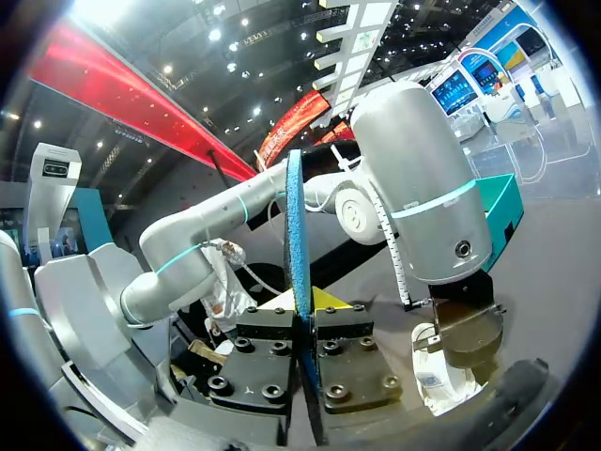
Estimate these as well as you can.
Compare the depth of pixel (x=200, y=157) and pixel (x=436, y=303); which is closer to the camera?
It looks like pixel (x=436, y=303) is nearer.
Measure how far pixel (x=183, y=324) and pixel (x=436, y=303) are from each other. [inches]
approx 180.9 inches
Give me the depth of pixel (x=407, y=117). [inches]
Pixel (x=407, y=117) sits about 5.1 inches away.
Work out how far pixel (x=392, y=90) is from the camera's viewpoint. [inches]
5.3 inches or so.
